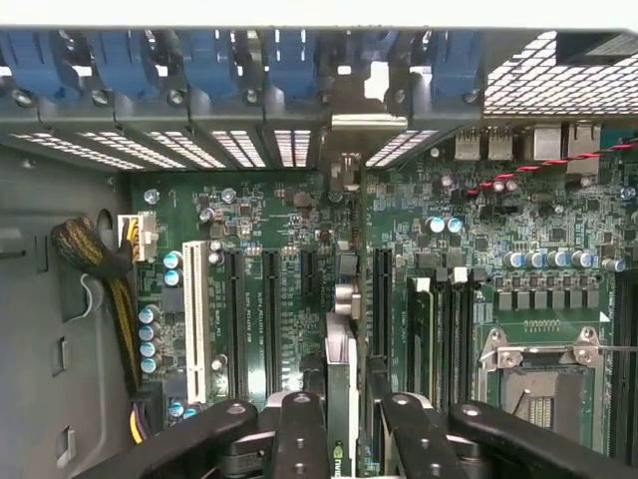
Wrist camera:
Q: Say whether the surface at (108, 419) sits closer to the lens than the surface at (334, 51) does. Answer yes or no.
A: no
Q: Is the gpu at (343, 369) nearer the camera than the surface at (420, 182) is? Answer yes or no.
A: yes
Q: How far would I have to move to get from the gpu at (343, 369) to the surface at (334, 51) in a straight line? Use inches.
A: approximately 3.8 inches
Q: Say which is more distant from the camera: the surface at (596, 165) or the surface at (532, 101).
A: the surface at (596, 165)
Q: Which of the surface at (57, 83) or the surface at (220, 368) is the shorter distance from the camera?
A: the surface at (57, 83)
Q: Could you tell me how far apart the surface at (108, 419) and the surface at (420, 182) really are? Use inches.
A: approximately 8.1 inches
